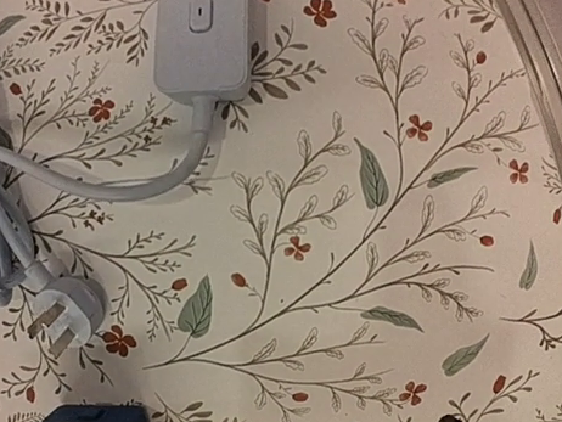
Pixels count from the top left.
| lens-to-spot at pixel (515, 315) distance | 8.0 inches |
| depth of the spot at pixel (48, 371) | 8.2 inches |
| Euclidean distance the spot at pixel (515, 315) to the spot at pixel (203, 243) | 6.9 inches |
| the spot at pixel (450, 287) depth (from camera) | 8.0 inches |
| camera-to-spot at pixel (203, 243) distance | 8.1 inches |
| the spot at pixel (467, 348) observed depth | 8.0 inches |
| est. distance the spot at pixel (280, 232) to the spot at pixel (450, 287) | 3.7 inches |
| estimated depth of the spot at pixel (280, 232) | 8.0 inches |
